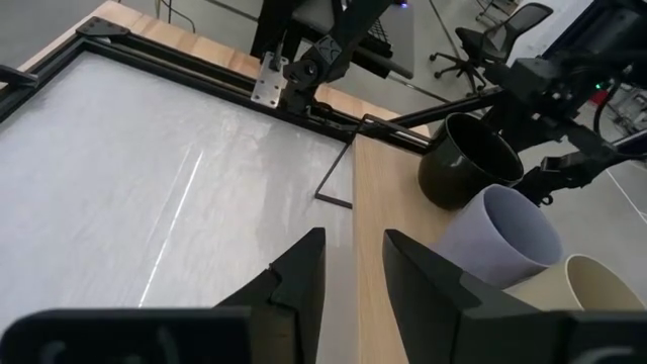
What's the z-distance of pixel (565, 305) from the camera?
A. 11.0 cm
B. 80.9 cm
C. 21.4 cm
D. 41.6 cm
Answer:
C
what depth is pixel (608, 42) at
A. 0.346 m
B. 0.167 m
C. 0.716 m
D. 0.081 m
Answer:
A
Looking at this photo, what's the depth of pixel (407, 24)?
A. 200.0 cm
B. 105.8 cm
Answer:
B
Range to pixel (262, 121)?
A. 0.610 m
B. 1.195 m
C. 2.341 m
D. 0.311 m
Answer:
A
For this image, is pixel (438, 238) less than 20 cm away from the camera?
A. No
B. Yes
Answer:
A
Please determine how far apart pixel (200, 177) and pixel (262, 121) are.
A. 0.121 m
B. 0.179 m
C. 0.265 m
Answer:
B
